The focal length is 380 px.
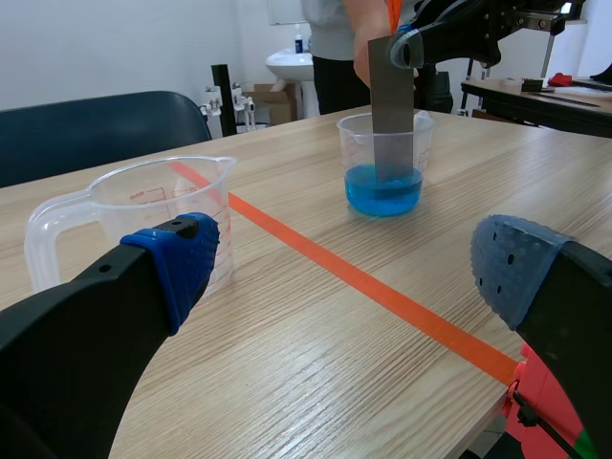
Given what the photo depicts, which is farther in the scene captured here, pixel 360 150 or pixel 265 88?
pixel 265 88

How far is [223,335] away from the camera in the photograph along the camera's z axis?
9.45 inches

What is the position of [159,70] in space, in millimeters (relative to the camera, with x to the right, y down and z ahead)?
(-720, -798, 1792)

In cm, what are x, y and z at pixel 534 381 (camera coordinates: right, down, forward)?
(10.1, 6.5, 16.8)

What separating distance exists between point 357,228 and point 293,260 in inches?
3.15

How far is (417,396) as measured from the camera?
19.3cm

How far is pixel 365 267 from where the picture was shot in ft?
0.986

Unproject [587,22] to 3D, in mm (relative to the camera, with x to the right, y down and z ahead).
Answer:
(1532, -1179, 2053)

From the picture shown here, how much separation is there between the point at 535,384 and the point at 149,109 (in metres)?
0.715

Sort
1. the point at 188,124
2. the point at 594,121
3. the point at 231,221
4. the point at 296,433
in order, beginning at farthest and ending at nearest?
the point at 594,121 > the point at 188,124 > the point at 231,221 > the point at 296,433

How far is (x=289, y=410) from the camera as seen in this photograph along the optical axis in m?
0.190

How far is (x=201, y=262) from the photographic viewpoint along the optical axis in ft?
0.363

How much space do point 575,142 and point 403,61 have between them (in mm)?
428

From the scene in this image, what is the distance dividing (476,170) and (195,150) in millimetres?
439

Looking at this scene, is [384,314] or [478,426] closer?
[478,426]

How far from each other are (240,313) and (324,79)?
34.79 inches

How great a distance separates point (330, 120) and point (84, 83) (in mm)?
1399

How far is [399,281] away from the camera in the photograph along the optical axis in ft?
0.923

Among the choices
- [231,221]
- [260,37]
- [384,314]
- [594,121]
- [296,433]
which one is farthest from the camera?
[260,37]

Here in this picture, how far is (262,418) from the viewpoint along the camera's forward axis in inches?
7.33

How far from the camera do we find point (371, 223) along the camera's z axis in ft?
1.204

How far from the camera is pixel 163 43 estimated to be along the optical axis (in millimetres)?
1759
